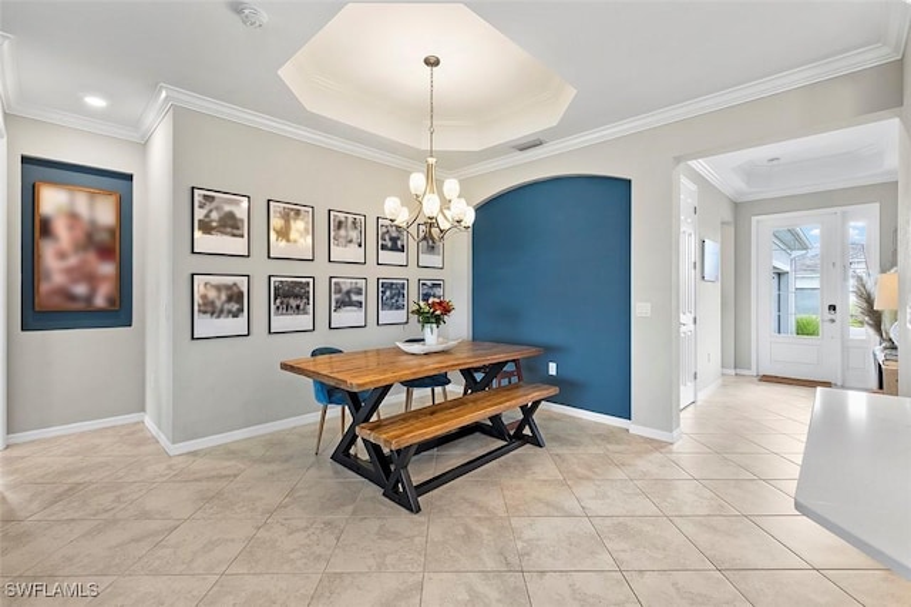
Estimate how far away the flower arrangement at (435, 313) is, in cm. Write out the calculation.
Edge pixels: (411, 311), (453, 310)
Real size ≈ 34.8 cm
Size in pixels = √((453 - 411)² + (311 - 310)²) = 42 px
Focal length ≈ 400 px
Depth = focal length · real size / size in pixels = 400 · 34.8 / 42 = 331.4 cm
